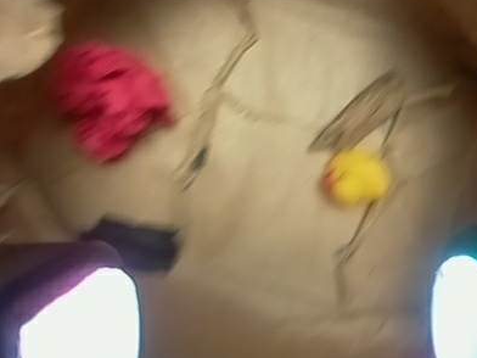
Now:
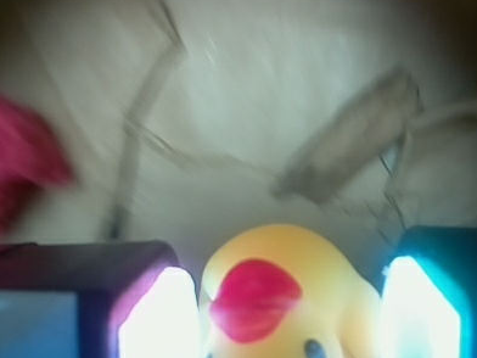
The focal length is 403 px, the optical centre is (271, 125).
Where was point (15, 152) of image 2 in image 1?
[163, 92]
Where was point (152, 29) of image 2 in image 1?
[238, 24]
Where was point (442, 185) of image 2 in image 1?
[417, 144]
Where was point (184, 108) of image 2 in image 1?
[256, 80]
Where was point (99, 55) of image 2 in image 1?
[198, 37]
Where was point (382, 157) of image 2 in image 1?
[383, 124]
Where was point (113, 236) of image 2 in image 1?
[197, 163]
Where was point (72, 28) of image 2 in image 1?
[179, 16]
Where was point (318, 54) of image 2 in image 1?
[346, 53]
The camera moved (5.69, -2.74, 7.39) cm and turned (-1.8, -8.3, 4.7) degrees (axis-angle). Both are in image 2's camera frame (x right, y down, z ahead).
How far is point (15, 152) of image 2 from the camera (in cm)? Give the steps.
Match in image 1: (163, 92)
Lens distortion: too large to triangulate
Depth ≈ 12.5 cm
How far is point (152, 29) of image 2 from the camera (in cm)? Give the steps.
Match in image 1: (238, 24)
Lens distortion: small
Corrected for the turn = (238, 24) rotated by (1.8, 8.3, -4.7) degrees = (288, 11)
Parallax in x = 288 - 152 = 136 px
Pixels from centre = 288 - 271 = 17 px
Depth = (focal length · move right - pixels from centre · move ahead) / parallax = (403 · 5.69 - 17 · 7.39) / 136 = (2293.07 - 125.63) / 136 = 2167.44 / 136 = 15.9 cm
